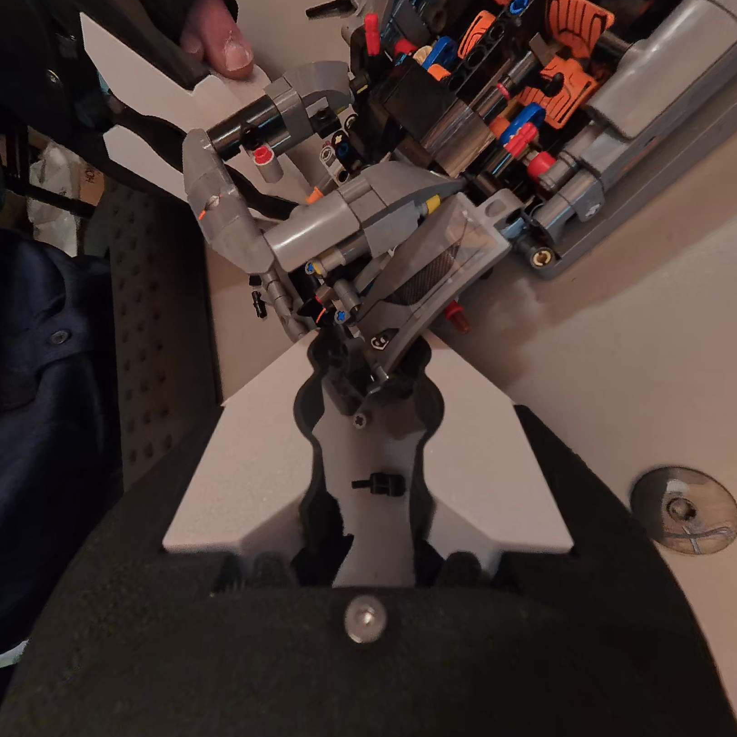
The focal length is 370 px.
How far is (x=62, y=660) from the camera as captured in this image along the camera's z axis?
4.9 cm

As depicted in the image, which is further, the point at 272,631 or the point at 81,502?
the point at 81,502

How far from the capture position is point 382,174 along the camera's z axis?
0.099 m

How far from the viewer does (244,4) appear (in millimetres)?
250

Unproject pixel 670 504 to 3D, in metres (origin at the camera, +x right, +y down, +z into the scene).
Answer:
(0.089, 0.040, 0.107)

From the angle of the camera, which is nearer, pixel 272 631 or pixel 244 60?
pixel 272 631

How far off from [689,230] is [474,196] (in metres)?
0.067

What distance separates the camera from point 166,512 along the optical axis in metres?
0.067

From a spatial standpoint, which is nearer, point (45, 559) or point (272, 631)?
point (272, 631)

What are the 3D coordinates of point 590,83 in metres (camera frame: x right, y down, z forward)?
(0.062, -0.080, 0.101)

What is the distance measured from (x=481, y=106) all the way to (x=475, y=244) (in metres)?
0.048

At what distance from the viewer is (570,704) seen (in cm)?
4.2

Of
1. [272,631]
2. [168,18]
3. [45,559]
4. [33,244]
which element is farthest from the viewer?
[33,244]

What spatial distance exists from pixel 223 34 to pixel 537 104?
0.143 metres

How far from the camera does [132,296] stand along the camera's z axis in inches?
10.45

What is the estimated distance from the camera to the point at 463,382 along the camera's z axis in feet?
0.333

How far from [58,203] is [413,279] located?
92.0cm

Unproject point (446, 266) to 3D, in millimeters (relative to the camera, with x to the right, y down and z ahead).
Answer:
(22, -29, 103)

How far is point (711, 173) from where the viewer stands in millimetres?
109

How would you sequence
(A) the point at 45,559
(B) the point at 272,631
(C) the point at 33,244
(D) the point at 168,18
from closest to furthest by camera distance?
(B) the point at 272,631
(D) the point at 168,18
(A) the point at 45,559
(C) the point at 33,244

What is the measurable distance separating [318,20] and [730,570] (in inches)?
12.04

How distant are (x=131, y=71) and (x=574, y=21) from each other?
0.155m

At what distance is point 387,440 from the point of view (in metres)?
0.165
